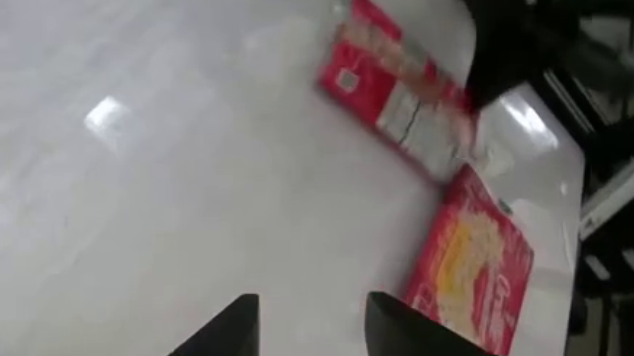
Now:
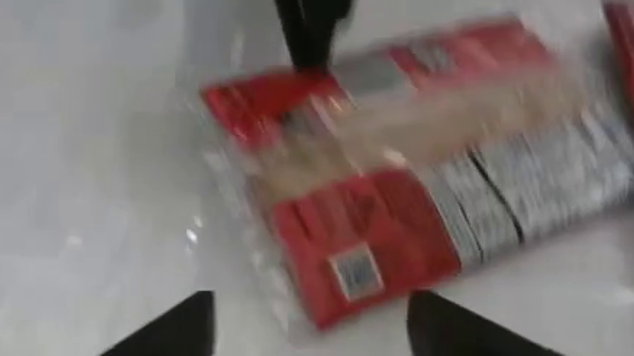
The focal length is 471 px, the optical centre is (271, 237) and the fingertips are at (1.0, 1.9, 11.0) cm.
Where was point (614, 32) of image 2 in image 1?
[454, 180]
